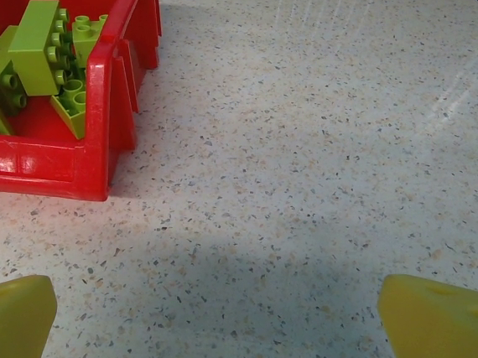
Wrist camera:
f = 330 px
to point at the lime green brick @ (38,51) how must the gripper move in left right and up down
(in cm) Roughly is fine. left by 10 cm, up by 5 cm
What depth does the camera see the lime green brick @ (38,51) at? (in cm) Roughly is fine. 18 cm
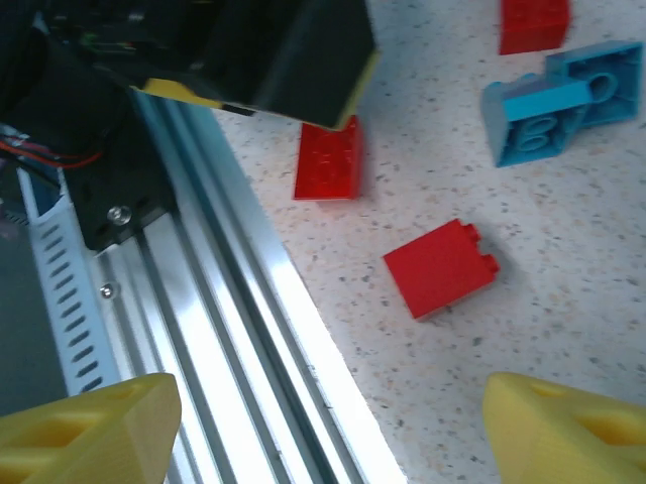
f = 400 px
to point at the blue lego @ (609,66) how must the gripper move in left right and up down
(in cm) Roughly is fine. right by 13 cm, up by 7 cm
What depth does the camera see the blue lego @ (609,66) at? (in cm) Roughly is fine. 18 cm
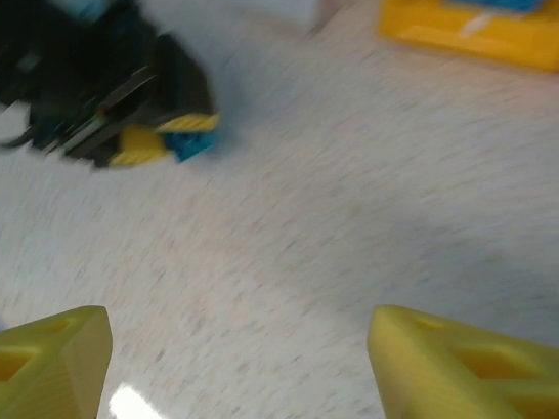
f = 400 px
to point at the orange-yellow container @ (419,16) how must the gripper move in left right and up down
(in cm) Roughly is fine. right by 13 cm, up by 5 cm
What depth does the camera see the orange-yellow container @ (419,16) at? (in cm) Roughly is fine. 28 cm
